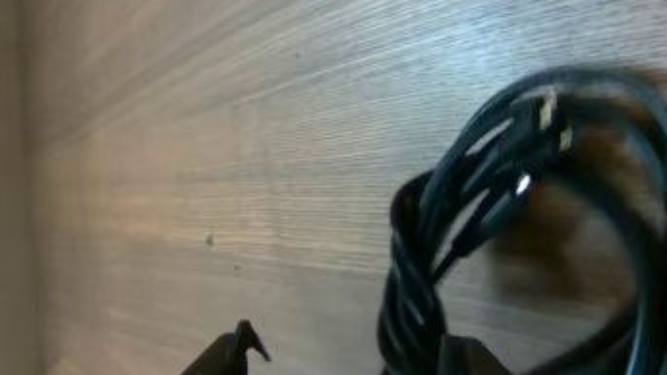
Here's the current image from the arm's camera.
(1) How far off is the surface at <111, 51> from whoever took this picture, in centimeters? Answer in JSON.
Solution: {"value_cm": 60.6}
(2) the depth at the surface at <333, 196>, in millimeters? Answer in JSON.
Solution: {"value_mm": 344}
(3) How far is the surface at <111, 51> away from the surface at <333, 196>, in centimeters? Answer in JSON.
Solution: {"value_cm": 36.6}
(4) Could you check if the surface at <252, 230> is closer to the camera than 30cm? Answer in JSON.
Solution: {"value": false}
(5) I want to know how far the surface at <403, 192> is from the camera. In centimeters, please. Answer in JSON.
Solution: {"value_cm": 25.3}
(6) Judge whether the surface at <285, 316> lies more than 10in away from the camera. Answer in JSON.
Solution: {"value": true}
